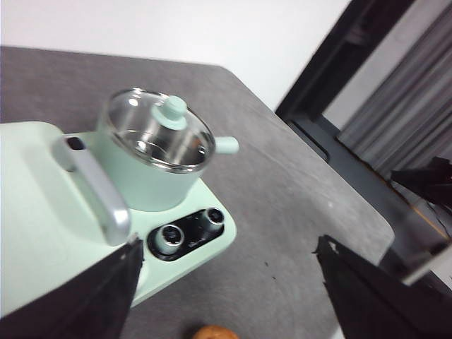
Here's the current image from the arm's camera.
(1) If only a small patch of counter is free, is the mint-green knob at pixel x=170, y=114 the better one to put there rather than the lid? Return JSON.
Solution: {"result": "yes"}
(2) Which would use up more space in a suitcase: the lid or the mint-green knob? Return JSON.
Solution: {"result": "the lid"}
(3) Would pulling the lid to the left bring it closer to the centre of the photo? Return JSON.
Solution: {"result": "no"}
